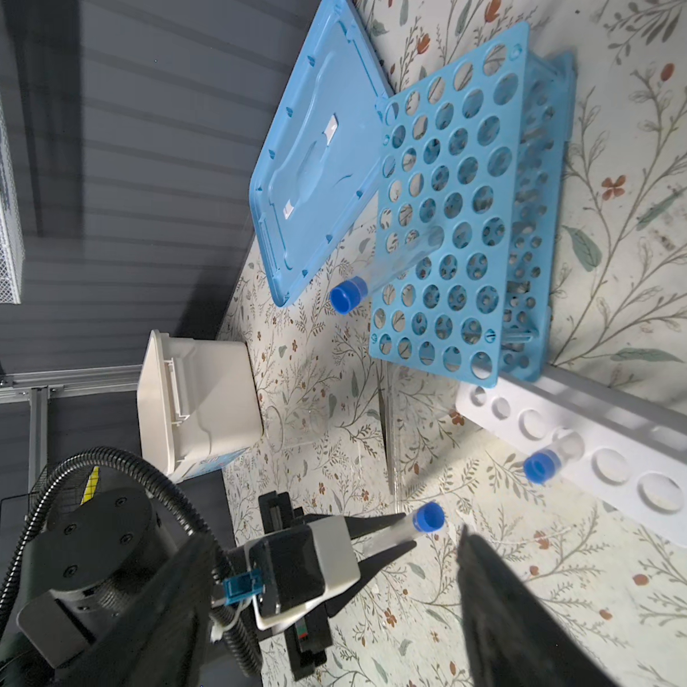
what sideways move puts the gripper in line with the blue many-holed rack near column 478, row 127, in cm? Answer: right: 9.6 cm
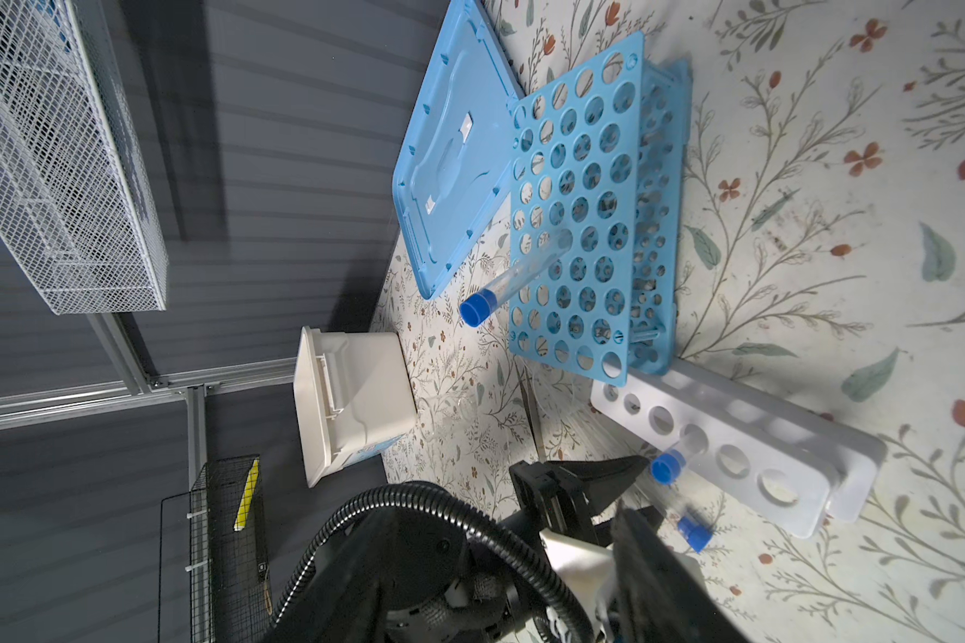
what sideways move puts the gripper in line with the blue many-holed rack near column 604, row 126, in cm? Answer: right: 6.9 cm
